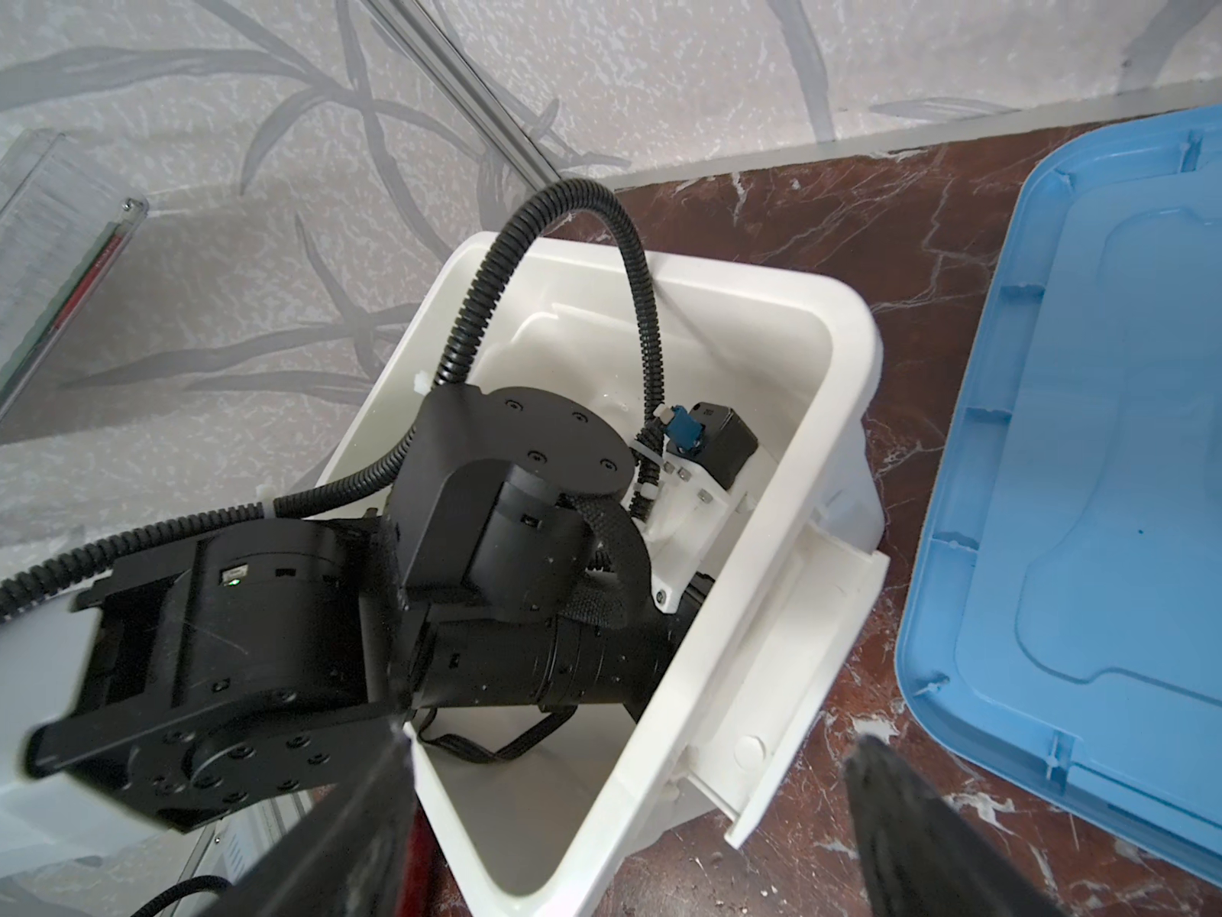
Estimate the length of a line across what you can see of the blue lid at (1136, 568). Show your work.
Physical span ≈ 34.0 cm
Edge pixels: (1136, 122), (1136, 843)
Span in pixels = 843 - 122 = 721 px
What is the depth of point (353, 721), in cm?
15.8
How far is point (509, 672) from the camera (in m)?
0.201
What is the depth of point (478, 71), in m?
0.605
